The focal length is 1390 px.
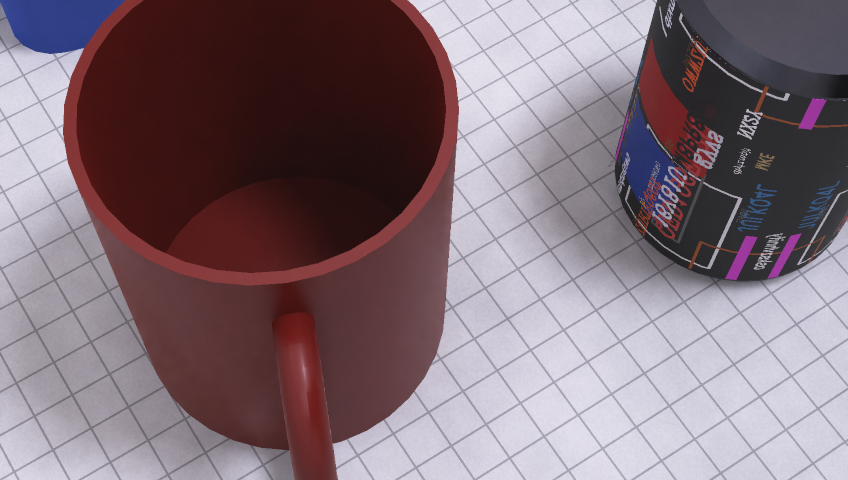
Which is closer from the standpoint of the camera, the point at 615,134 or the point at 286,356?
the point at 286,356

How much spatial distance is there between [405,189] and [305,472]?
0.12 metres

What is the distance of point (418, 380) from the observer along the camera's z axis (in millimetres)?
405

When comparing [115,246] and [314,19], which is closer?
[115,246]

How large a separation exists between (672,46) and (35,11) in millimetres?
206

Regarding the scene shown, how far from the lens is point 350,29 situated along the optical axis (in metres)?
0.36

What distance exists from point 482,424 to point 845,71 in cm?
14.5

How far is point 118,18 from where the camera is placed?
0.33m

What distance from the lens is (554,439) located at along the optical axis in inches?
15.83

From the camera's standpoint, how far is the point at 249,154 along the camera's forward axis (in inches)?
16.50

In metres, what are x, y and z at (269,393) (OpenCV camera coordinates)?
(-0.040, 0.040, 0.359)

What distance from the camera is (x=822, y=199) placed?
37.8 cm

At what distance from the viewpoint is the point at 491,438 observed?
402 mm

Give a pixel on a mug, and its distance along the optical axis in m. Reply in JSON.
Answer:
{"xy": [270, 189], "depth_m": 0.434}

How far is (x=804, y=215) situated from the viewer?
38.5 centimetres

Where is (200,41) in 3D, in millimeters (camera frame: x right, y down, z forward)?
(-58, -52, 362)

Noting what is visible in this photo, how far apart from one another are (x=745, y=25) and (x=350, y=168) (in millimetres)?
137

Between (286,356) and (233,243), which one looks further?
(233,243)
